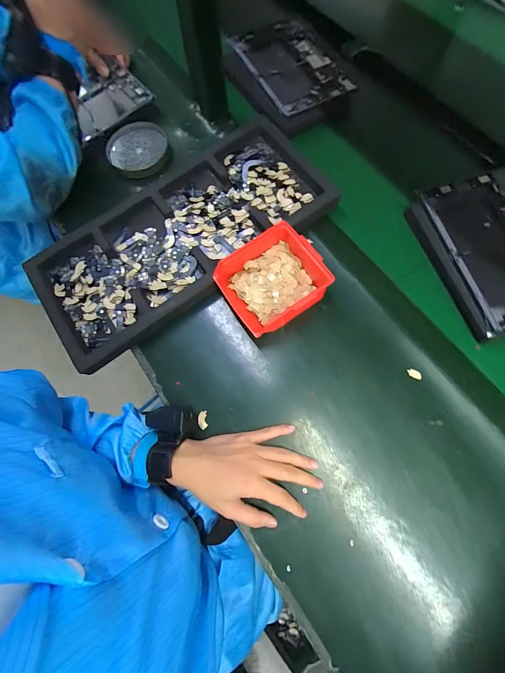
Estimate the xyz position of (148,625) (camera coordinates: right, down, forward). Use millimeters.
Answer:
(-86, 238, 235)

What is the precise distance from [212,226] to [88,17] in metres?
0.457

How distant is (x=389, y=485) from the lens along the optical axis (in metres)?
0.381

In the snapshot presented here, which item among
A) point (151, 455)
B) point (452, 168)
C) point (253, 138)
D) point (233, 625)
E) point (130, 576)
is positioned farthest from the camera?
point (452, 168)

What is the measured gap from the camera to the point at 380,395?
0.414 meters

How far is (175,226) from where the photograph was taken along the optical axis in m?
0.477

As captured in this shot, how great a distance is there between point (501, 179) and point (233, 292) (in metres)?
0.469

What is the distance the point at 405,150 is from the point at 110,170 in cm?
76.0

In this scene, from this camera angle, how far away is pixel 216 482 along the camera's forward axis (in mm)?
348

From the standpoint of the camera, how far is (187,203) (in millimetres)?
492

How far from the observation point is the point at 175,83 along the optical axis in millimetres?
655

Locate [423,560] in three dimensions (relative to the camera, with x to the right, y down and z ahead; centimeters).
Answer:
(20.7, 27.2, 34.7)

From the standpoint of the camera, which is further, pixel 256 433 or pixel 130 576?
pixel 256 433

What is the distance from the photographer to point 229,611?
1.352 feet

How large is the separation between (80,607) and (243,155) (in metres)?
0.604

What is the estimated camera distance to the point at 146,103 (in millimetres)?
548

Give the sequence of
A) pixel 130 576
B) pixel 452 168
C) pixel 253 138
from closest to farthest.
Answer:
pixel 130 576 → pixel 253 138 → pixel 452 168

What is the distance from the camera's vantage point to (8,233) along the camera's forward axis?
0.543m

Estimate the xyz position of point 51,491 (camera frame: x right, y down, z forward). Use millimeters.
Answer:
(-166, 128, 235)

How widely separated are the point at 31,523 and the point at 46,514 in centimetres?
1.4

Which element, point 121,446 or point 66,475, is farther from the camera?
point 121,446

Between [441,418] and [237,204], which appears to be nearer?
[441,418]

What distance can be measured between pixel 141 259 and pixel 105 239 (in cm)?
7.5
